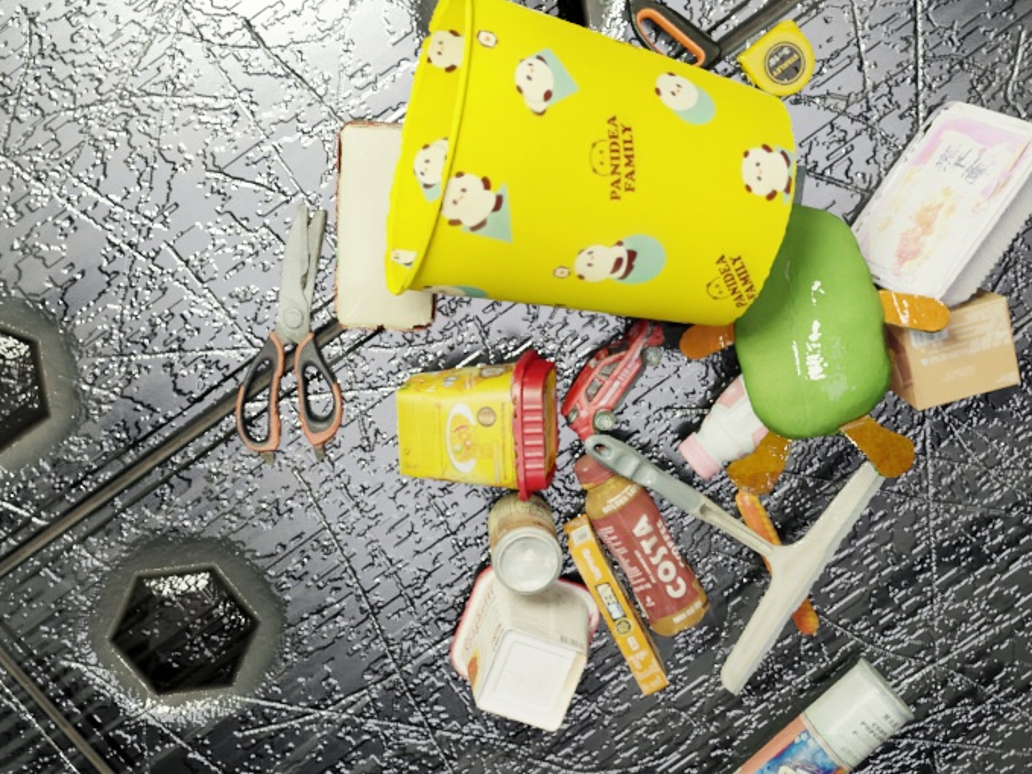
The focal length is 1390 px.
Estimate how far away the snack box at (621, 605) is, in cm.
123.2
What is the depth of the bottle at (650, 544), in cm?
123.2
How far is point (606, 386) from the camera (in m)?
1.18
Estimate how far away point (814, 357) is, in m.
1.09
